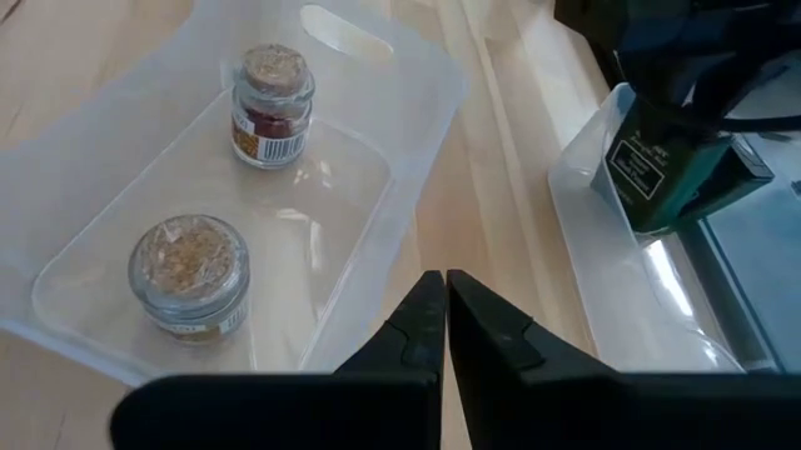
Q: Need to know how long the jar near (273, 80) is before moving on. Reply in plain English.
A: Tip to tip, the jar near (273, 80) measures about 6.6 cm.
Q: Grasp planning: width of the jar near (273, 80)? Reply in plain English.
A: Measured across, the jar near (273, 80) comes to 3.9 cm.
